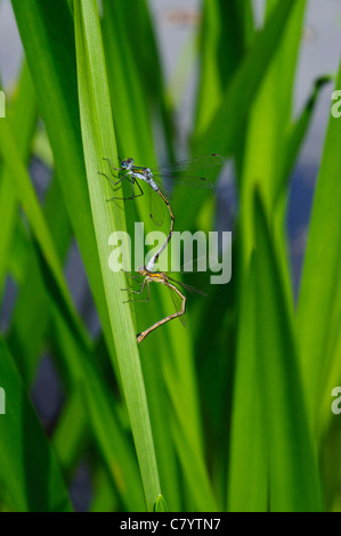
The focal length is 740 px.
Q1. What's the range from the camera to the mating damselfly pair?
A1. Close to 204 mm.

Q2. How far would I have to move to get from the surface at (326, 299) to the mating damselfly pair at (162, 195) in a straight line?
A2. Approximately 64 mm.

Q3. Range to the surface at (250, 75)?
A3. It's about 232 mm away.

Q4. Tell me the distance between the camera and the surface at (325, 408).
A4. The surface at (325, 408) sits about 255 mm away.

Q5. Estimate the camera's range to the surface at (326, 299).
A5. 229 mm.

